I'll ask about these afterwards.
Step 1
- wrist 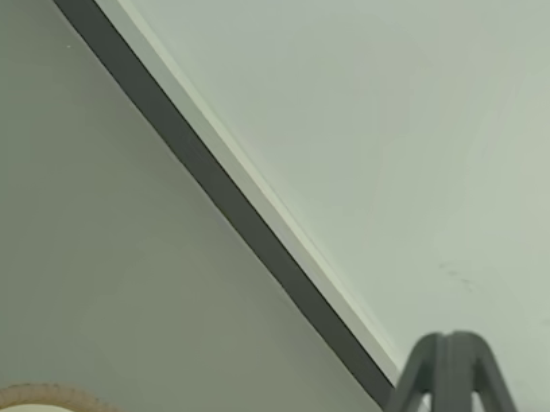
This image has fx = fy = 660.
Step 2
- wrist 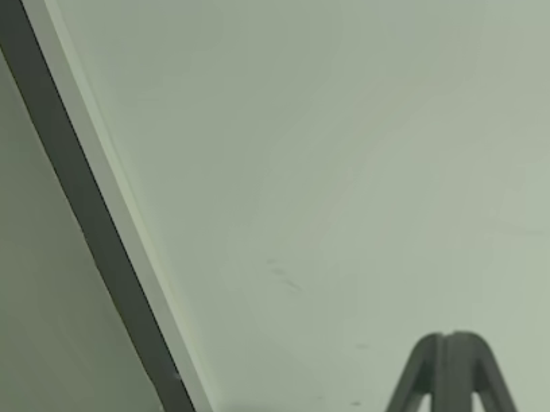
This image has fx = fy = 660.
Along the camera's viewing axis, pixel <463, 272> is 658 millimeters out.
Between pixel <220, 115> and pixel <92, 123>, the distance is 127 millimeters.
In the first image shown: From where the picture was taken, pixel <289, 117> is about 695 millimeters away.
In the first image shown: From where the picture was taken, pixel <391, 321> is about 770 millimeters away.
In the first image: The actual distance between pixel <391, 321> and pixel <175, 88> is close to 342 millimeters.
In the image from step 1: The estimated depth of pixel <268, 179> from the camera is 737 millimeters.
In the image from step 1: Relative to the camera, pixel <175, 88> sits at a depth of 720 millimeters.
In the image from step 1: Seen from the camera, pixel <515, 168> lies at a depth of 631 millimeters.
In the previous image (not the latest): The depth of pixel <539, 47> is 574 millimeters.
